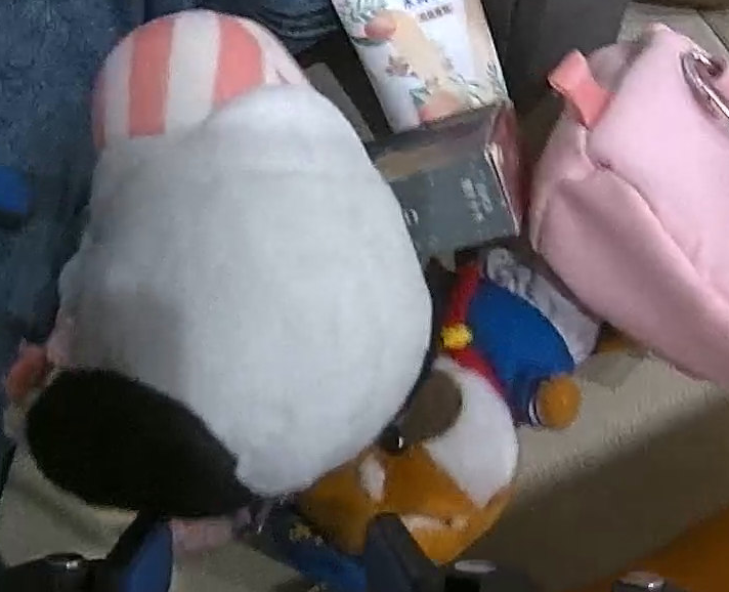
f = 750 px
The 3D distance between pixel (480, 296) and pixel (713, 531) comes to 5 inches.
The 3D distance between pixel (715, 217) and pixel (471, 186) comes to 3 inches.
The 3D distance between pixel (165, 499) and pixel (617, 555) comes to 7 inches.
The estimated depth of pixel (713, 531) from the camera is 9 inches.
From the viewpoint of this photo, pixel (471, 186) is 8 inches away.
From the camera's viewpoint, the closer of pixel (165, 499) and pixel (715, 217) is pixel (165, 499).
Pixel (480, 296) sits 8 inches from the camera.
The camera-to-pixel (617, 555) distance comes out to 10 inches.
